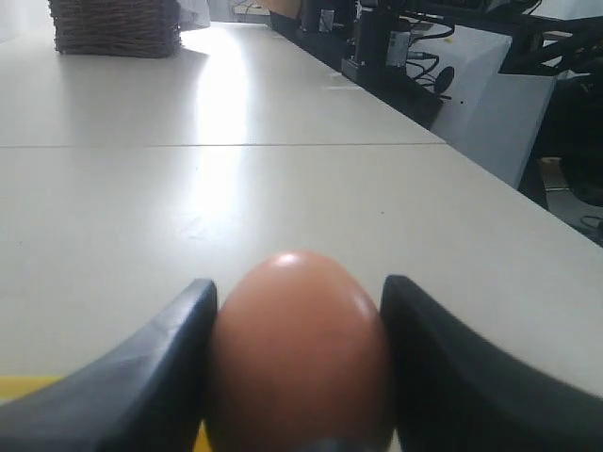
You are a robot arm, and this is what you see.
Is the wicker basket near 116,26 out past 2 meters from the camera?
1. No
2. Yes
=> 1. No
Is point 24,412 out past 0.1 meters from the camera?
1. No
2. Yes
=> 1. No
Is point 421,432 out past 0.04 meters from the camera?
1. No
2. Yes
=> 2. Yes
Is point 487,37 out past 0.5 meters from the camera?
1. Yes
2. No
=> 1. Yes
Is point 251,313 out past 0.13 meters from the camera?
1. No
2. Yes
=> 1. No
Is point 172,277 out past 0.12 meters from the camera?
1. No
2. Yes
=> 2. Yes
